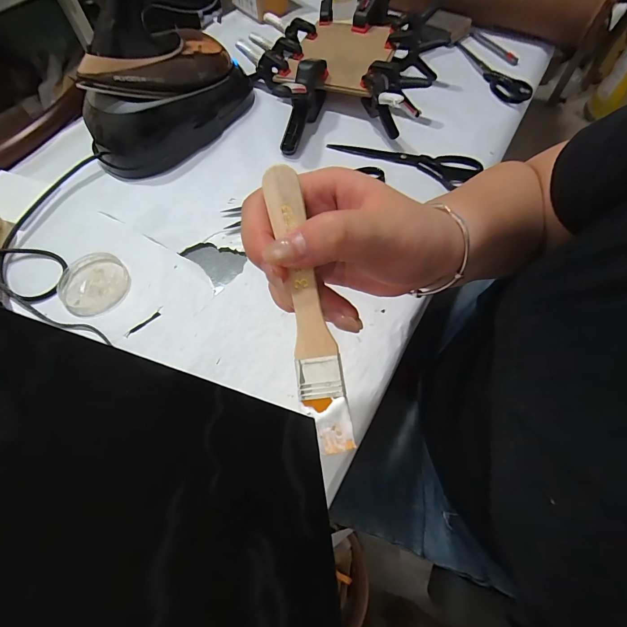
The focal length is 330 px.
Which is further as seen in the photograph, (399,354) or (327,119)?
(327,119)

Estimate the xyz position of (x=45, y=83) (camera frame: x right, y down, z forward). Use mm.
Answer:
(-1187, -1018, 1388)

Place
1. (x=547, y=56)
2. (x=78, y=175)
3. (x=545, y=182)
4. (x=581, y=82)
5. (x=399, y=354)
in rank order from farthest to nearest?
1. (x=581, y=82)
2. (x=547, y=56)
3. (x=78, y=175)
4. (x=399, y=354)
5. (x=545, y=182)

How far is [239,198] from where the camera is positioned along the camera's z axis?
0.507m

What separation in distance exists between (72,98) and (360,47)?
534 millimetres

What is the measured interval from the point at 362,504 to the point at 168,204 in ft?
1.753

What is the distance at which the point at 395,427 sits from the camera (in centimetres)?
52.1

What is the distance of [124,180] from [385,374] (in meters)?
0.507

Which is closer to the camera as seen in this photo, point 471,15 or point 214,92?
point 214,92

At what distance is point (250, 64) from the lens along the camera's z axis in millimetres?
593

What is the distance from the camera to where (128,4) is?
0.418 meters

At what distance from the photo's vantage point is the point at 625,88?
1.406 metres

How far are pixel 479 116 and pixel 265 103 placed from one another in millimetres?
392

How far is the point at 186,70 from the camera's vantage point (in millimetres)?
491

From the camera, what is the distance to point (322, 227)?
0.141 m

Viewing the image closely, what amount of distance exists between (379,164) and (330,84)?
6.76 inches

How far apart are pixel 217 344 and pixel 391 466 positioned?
1.026 ft

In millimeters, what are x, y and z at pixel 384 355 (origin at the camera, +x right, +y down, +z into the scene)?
(83, 49, 397)

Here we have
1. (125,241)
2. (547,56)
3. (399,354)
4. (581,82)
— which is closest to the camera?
(399,354)

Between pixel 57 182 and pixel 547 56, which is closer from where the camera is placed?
pixel 57 182

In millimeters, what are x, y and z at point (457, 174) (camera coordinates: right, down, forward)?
(222, -215, 509)

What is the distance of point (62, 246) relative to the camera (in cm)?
46.0

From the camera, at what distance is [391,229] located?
156 millimetres
